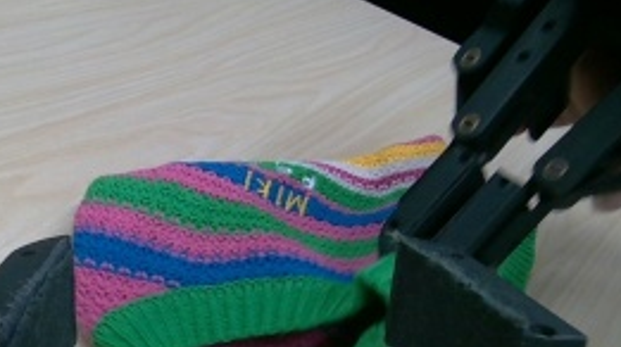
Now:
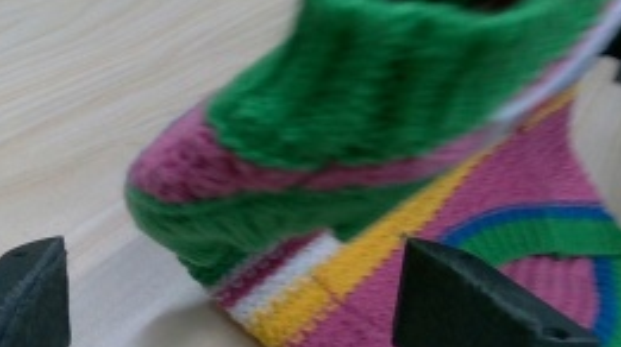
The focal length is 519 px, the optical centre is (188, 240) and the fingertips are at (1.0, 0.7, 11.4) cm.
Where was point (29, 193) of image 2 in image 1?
[94, 154]
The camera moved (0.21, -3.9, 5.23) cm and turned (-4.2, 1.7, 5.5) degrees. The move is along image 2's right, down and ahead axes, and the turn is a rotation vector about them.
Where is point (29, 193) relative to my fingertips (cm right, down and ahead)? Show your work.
In image 1: (94, 154)
Lens distortion: small
Without the rotation = (94, 154) rotated by (4.2, -1.7, -5.5) degrees = (67, 124)
Disparity in y = 124 − 193 = -69 px
Pixels from centre = 124 − 240 = -116 px
Depth = (focal length × move down − pixels from centre × move ahead) ÷ disparity = (519 × (-3.9) − (-116) × 5.23) ÷ (-69) = (-2024.1 − (-606.68)) ÷ (-69) = -1417.42 ÷ (-69) = 20.5 cm
Right of the camera = (x − centre x) × depth ÷ focal length = (29 − 188) × 20.5 ÷ 519 = -6.3 cm
Down from the camera = (y − centre y) × depth ÷ focal length = (193 − 240) × 20.5 ÷ 519 = -1.9 cm
From the fingertips = (right, down, depth) − fingertips = (-6.3, -1.9, 20.5) − (1.0, 0.7, 11.4) = (-7.3, -2.6, 9.1) cm
If I closed now, would that point be between the fingertips? no
